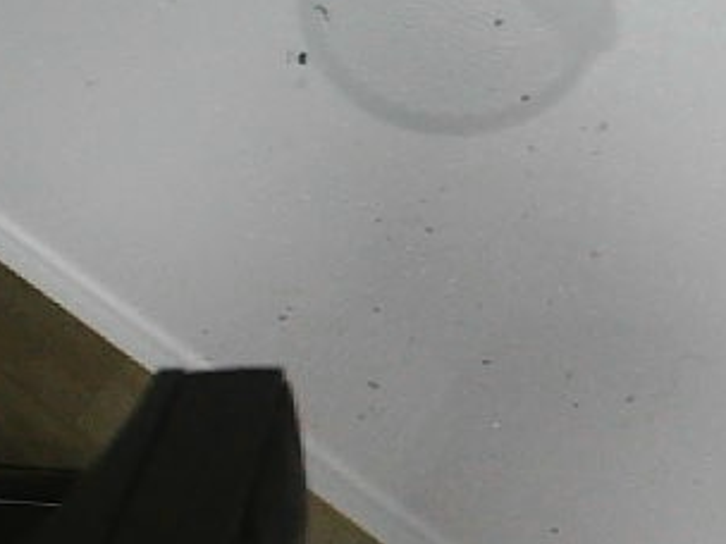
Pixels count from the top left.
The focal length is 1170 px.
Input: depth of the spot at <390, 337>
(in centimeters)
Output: 31.6 cm
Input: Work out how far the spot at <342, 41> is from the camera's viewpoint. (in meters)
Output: 0.339 m
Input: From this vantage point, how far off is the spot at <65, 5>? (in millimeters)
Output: 349 mm
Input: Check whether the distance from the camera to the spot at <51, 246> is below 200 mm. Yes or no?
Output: no
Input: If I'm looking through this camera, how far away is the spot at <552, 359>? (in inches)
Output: 12.2 in
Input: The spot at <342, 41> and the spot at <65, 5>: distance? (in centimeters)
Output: 8.2 cm
